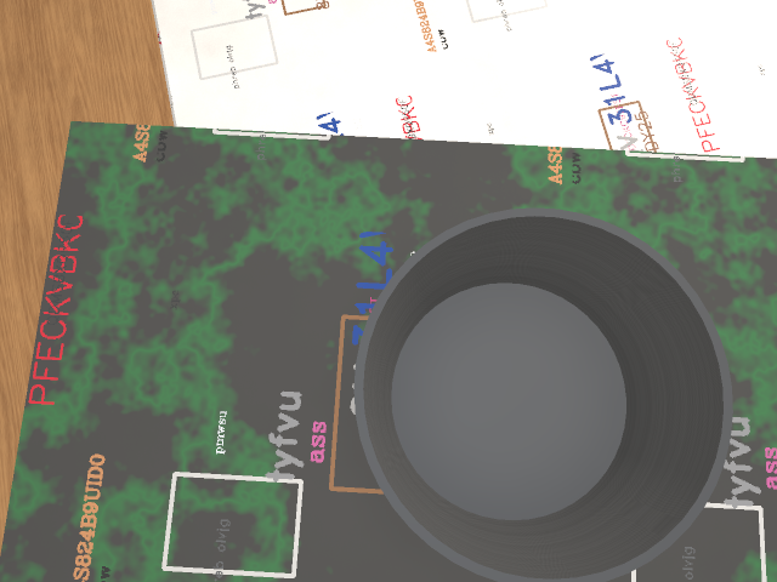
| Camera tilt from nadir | 12° |
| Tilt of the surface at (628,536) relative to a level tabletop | 83° |
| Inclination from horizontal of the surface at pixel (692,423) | 83° |
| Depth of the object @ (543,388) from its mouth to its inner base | 8.7 centimeters |
